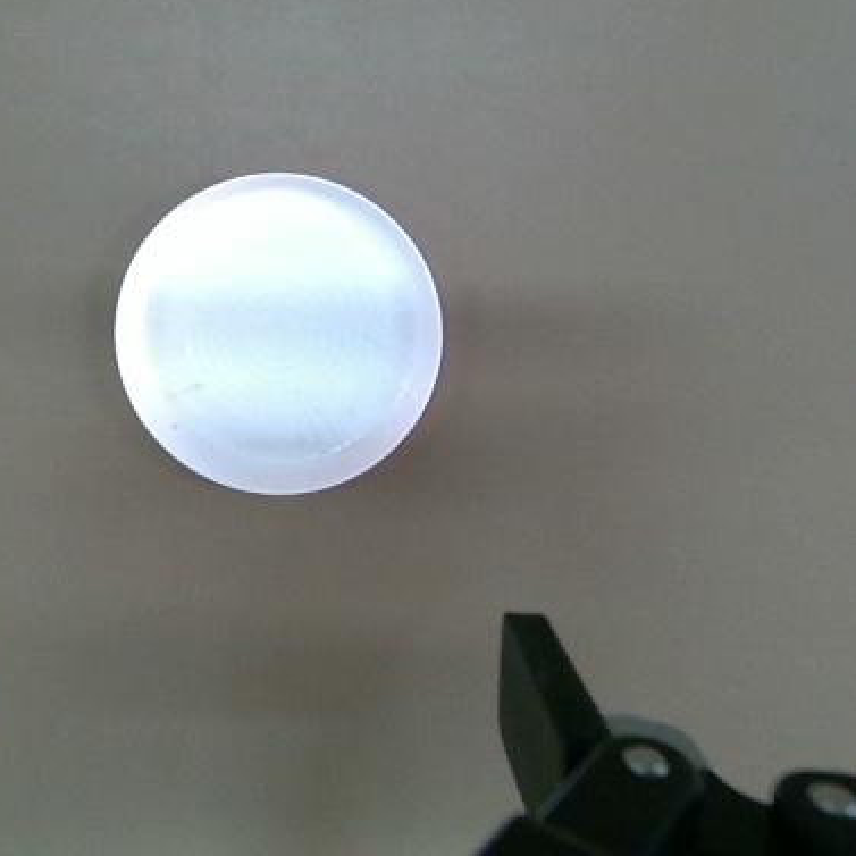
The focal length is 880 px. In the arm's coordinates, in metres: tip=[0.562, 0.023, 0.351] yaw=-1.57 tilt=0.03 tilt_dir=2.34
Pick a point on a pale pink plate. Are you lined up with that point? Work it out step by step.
Pale pink plate: at (275, 330)
Spot straight below the gripper: (299, 334)
Gap right in the picture ≈ -0.014 m
Gap up in the picture ≈ 0.003 m
Picture right, in the arm's axes = (cos(yaw), sin(yaw)) = (cos(-1.57), sin(-1.57)) = (0.001, -1.000)
Picture up, in the arm's axes = (-sin(yaw), cos(yaw)) = (1.000, 0.001)
Move = gap right × picture right + gap up × picture up = -0.014 × (0.001, -1.000) + 0.003 × (1.000, 0.001) = (0.003, 0.014) m
Target = tip + move = (0.562, 0.023) + (0.003, 0.014) = (0.565, 0.037) m
Distance to move = √(0.003² + 0.014²) = 0.014 m
Lined up (within 0.02 m)? 0.014 < 0.02, so yes
